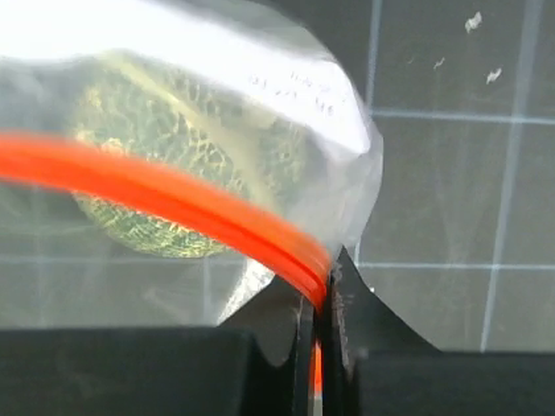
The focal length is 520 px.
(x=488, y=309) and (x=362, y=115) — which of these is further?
(x=488, y=309)

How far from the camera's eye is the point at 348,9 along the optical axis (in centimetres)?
32.3

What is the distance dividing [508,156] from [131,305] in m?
0.28

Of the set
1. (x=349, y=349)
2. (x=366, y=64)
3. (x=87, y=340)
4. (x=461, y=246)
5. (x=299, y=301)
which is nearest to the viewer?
(x=87, y=340)

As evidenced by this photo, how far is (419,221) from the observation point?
361 millimetres

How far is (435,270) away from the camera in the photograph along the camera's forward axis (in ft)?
1.22

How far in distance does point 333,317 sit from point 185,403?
0.06m

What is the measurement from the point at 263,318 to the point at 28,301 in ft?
1.08

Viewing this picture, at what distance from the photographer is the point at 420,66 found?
33.2 cm

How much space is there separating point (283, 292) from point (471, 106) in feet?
0.93

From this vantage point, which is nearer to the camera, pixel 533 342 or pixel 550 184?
pixel 550 184

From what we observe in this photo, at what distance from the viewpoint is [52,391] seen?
0.03 m

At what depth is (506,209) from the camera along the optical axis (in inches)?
14.14

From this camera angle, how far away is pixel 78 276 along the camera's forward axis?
36.6 centimetres

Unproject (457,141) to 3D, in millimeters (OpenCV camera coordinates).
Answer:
(125, -46, 346)

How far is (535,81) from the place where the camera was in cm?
33.4

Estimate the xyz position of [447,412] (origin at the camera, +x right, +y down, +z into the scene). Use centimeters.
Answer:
(1.0, 1.3, 3.1)

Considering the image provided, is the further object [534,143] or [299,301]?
[534,143]

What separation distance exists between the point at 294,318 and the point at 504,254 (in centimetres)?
32.4

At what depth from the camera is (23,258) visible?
36.3 centimetres

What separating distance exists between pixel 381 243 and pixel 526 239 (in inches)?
4.30

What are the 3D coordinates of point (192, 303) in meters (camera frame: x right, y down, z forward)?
(-0.057, 0.065, 0.365)

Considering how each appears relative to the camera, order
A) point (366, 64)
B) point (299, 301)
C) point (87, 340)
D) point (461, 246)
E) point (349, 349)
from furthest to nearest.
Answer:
point (461, 246) → point (366, 64) → point (299, 301) → point (349, 349) → point (87, 340)
